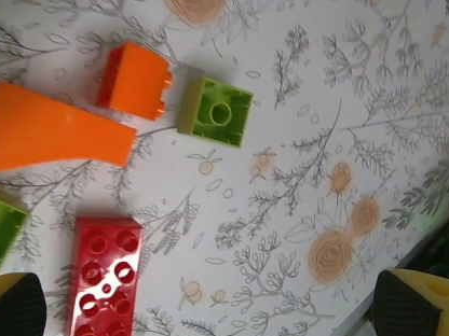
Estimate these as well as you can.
In a mirror-image copy of this photo, is the orange wedge near (46, 140) to the right or left of the orange brick near (134, 79)?
right

If the orange wedge near (46, 140) tows the orange brick near (134, 79) behind it, which way is the pair heading in the image, right or left?
left

From the viewpoint of someone looking back toward the camera, is the red two-by-four brick near (105, 282) on their right or left?
right

